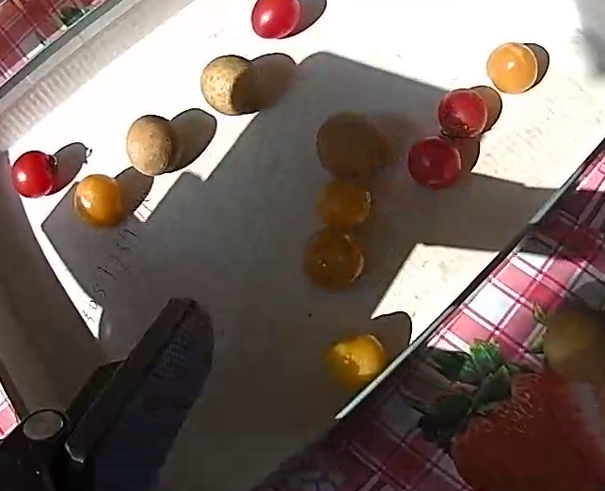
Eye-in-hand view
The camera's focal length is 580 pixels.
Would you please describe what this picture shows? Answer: Small red, orange, yellow and brownish round items are scattered in a white shallow tray on a plaid surface with a strawberry print, with a dark gripper at the lower left and shadows across the tray.
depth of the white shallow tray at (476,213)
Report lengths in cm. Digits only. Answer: 21.0
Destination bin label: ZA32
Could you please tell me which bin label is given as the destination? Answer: The destination bin label is ZA32.
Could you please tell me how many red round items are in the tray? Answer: Four red ones
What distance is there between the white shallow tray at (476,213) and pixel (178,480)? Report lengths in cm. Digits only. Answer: 15.0
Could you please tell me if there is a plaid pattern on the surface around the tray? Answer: Yes, there is
